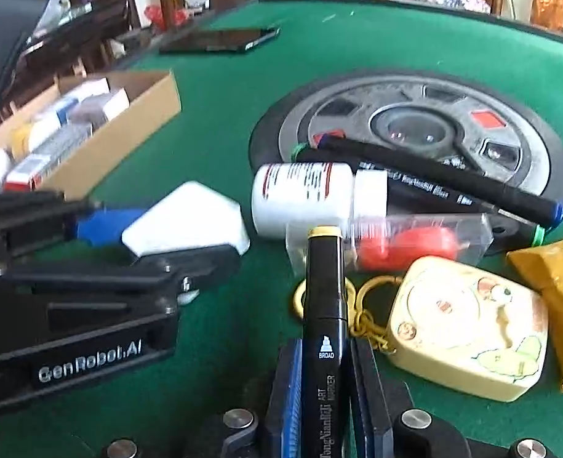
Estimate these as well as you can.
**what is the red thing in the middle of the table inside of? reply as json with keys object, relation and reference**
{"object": "red thing", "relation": "in", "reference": "clear plastic case"}

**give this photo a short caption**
robot grippers over a cluttered green table

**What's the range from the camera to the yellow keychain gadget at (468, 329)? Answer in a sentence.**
It's roughly 11.8 cm from the lens.

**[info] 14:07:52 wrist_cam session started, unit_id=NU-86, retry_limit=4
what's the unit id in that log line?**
the unit id is NU-86.

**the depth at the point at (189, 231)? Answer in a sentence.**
I'd estimate 16.5 cm.

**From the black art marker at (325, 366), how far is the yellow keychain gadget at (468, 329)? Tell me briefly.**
Somewhere around 5.5 cm.

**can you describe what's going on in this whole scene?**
two black grippers reach over a green tabletop, one holding a black marker upright and the other by a white object. around them are a white bottle, more dark pens, a clear plastic case with something red in it and a yellow gadget on a cord. a cardboard box of small packages sits off to the left, and there's a round grey and black panel set in the table.

